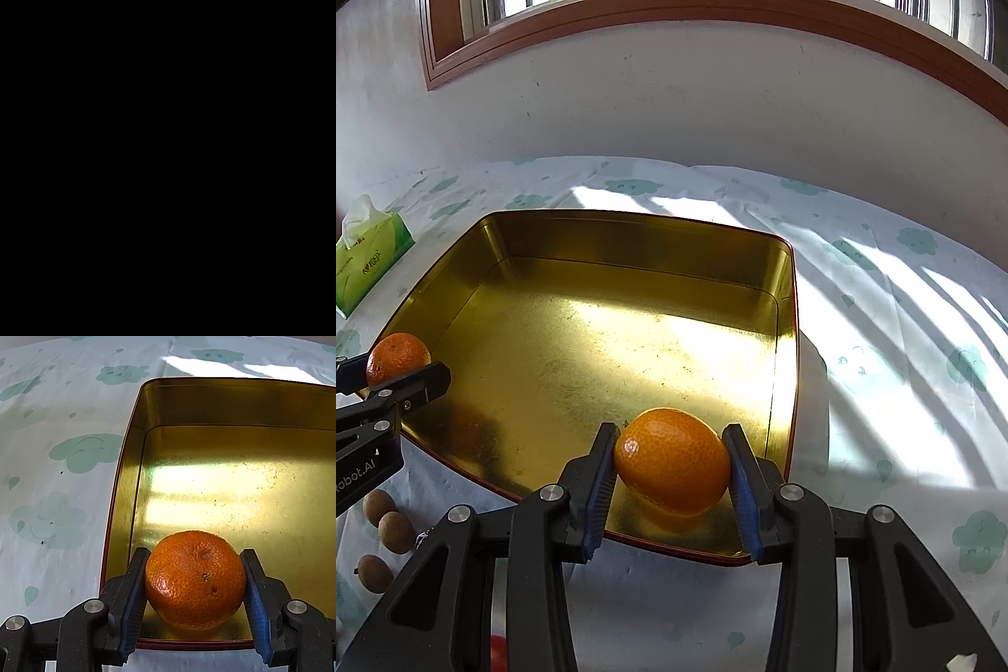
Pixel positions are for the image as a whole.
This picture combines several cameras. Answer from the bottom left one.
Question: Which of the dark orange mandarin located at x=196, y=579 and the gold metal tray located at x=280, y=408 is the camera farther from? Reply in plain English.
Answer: Ranking the dark orange mandarin located at x=196, y=579 and the gold metal tray located at x=280, y=408 by depth, the farther comes out as the gold metal tray.

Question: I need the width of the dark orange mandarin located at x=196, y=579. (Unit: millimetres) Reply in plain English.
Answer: To grasp the dark orange mandarin located at x=196, y=579, the gripper must open about 38 millimetres.

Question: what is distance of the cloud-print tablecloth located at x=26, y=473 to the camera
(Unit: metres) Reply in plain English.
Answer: The camera sees the cloud-print tablecloth located at x=26, y=473 at a depth of 0.198 metres.

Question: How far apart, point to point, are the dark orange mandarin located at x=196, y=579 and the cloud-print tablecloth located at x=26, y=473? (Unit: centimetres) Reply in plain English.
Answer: Measured in 3D, the distance from the dark orange mandarin located at x=196, y=579 to the cloud-print tablecloth located at x=26, y=473 is 18.5 centimetres.

